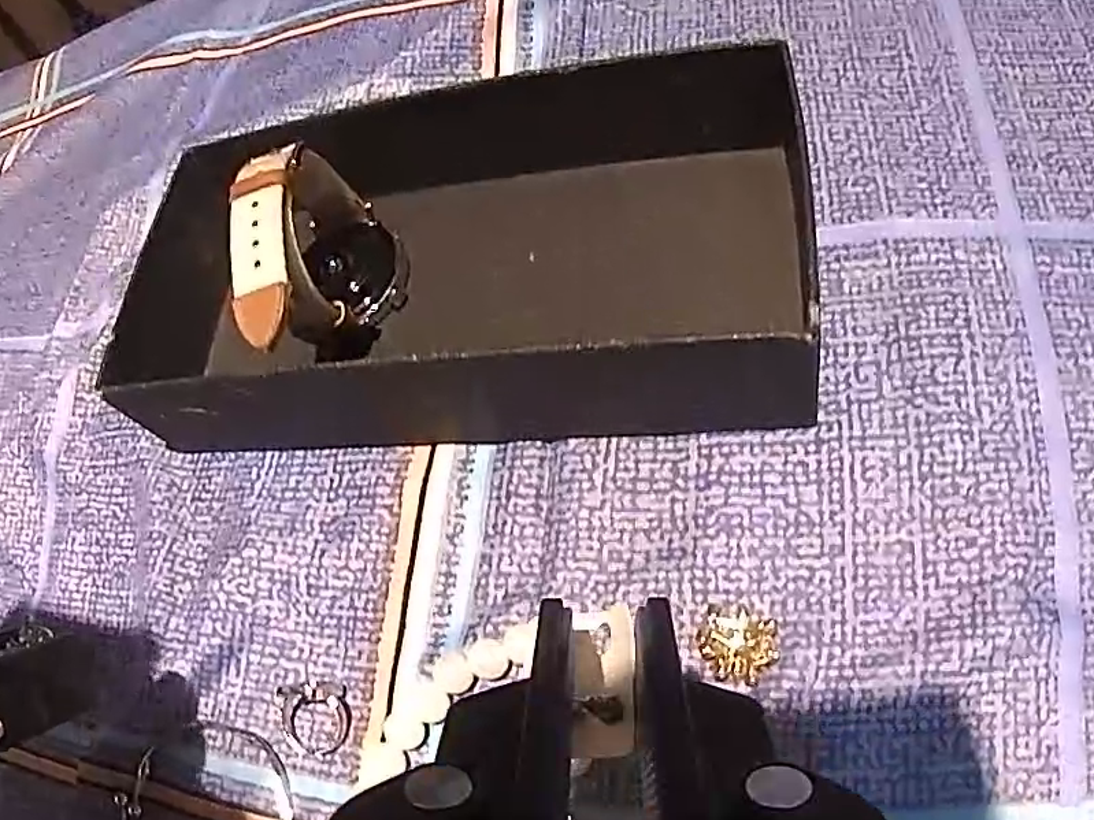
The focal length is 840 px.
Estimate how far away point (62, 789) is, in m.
0.20
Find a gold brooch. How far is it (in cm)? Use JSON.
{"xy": [738, 641], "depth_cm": 18.5}
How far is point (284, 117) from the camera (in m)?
0.31
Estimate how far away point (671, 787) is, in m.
0.08
